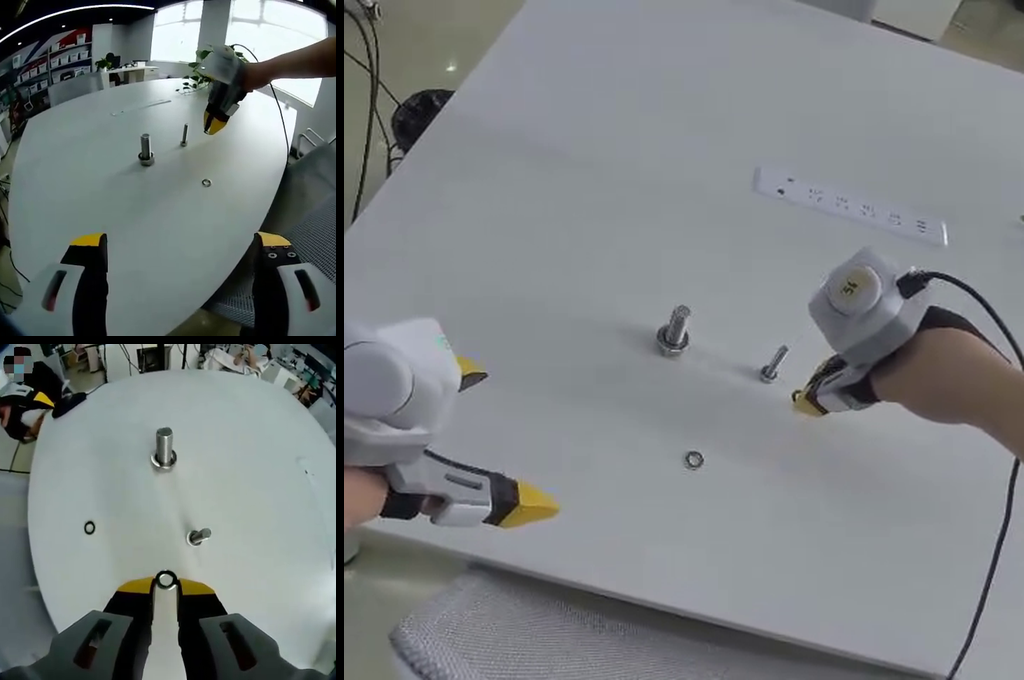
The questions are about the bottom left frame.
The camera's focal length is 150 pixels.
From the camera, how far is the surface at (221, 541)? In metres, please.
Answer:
0.180
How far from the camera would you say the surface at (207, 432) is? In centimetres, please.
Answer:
23.1
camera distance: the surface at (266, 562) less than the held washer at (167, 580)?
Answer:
no
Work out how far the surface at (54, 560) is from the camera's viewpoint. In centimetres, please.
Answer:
16.5
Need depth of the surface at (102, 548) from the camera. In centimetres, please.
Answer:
17.4
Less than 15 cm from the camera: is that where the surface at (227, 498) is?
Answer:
no
